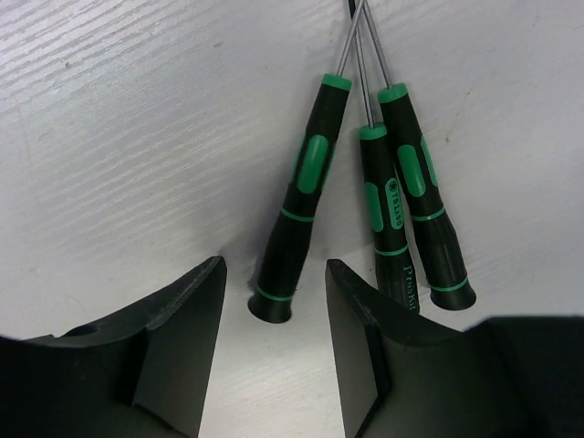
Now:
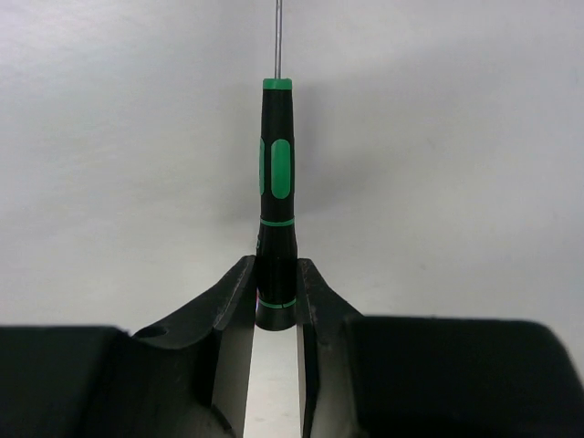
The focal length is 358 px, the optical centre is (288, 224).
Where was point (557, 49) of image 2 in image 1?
out of view
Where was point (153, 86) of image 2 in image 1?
[89, 127]
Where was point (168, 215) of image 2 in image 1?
[143, 264]
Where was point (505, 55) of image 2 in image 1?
out of view
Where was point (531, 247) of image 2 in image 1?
out of view
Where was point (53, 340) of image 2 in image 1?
on the gripper
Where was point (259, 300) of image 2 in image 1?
moved
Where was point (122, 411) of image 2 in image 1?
on the gripper
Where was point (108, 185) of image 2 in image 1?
[70, 243]
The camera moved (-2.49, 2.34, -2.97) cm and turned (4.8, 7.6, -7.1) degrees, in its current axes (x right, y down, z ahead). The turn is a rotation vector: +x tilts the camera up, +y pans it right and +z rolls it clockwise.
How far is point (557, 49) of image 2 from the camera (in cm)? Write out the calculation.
Match in image 1: out of view, so can't triangulate
Depth by eye ≈ 16.3 cm
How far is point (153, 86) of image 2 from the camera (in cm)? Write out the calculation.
Match in image 1: (89, 127)
Lens distortion: small
Without the rotation = (89, 127) rotated by (-4.8, -7.6, 7.1) degrees = (40, 124)
Disparity in x = 40 − 153 = -113 px
Pixels from centre = 40 − 288 = -248 px
Depth = (focal length × move right − pixels from centre × move ahead) / disparity = (358 × (-2.49) − (-248) × (-2.97)) / (-113) = (-891.42 − 736.56) / (-113) = -1627.98 / (-113) = 14.4 cm
